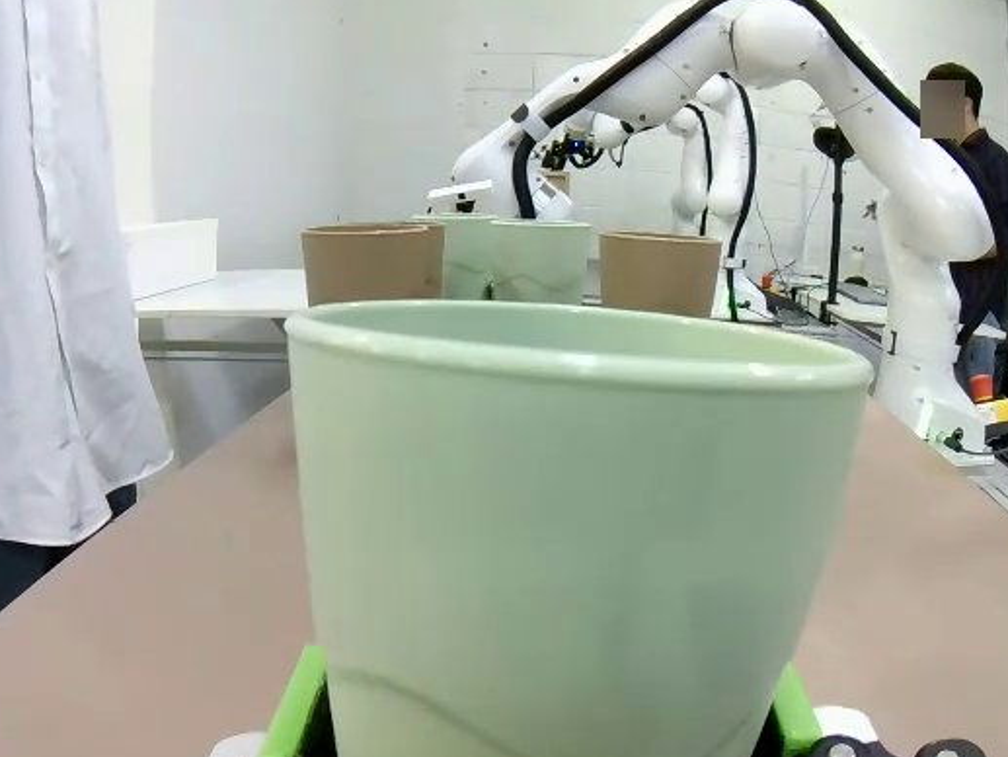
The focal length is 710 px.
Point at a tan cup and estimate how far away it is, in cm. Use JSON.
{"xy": [353, 260], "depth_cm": 43.7}
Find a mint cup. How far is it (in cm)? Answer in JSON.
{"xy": [570, 549], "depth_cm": 6.5}
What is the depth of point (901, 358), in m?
0.852
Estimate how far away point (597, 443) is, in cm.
6.1
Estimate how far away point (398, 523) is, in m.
0.069
